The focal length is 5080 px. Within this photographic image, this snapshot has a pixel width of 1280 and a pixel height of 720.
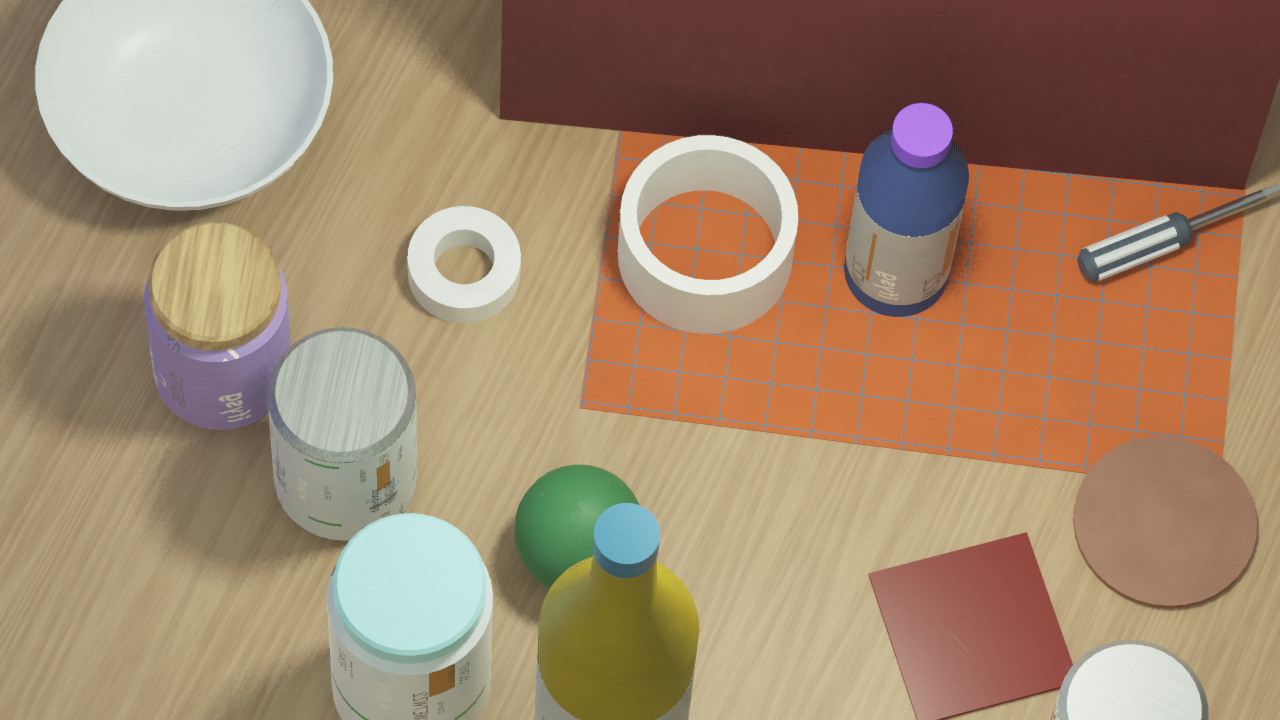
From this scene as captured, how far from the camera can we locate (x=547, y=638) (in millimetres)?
2390

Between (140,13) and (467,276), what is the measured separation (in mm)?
230

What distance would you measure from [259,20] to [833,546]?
0.422 m

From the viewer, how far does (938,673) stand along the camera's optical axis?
259.3 cm

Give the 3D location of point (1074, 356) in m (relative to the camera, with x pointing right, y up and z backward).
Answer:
(0.229, 0.002, -2.672)

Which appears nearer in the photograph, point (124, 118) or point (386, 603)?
point (386, 603)

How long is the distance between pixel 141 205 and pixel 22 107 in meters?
0.087

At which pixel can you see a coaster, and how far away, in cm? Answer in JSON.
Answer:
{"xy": [1165, 522], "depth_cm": 263.0}

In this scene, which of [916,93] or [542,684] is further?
[916,93]

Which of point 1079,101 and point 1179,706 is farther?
point 1079,101

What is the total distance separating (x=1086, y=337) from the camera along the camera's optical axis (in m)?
2.677

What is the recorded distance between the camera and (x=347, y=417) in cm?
252.4

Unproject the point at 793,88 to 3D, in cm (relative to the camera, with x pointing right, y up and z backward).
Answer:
(8.0, 14.2, -265.7)

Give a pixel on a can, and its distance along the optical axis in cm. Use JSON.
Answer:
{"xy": [342, 431], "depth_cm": 252.1}

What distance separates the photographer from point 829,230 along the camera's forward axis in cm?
269.8

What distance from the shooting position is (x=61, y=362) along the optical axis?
2651mm

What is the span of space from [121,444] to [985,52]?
49.0 centimetres

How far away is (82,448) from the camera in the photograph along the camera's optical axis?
2.631m

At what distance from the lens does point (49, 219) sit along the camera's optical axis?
268.5 centimetres
